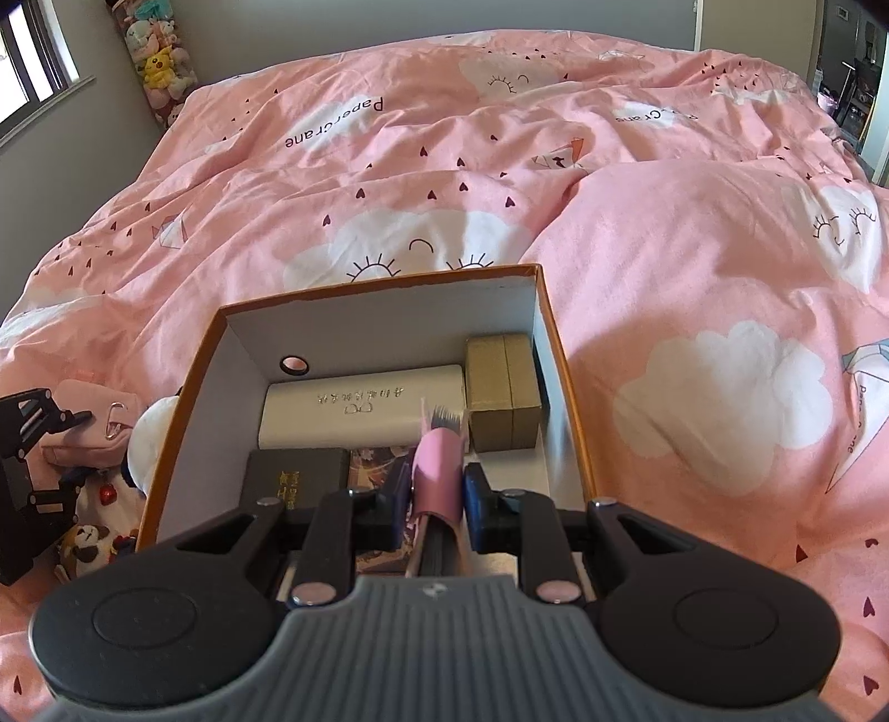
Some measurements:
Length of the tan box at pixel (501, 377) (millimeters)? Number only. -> 77
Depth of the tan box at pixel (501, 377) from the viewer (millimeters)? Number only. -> 262
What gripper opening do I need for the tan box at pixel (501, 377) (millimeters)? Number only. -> 44
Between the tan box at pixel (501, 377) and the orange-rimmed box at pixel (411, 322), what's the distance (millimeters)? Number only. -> 68
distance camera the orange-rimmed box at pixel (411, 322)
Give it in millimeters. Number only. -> 272
